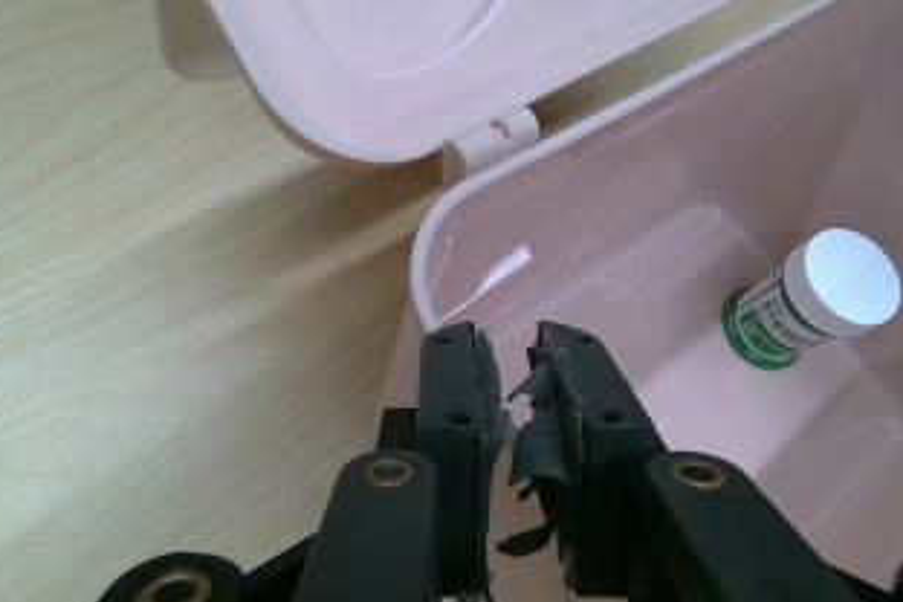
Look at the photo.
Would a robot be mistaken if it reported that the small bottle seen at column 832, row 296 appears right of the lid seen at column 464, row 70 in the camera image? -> No
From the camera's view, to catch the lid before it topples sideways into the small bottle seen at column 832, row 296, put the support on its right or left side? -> Right
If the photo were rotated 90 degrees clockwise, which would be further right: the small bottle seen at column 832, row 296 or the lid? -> The lid
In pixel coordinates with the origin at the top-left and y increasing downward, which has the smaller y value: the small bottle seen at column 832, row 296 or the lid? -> The lid
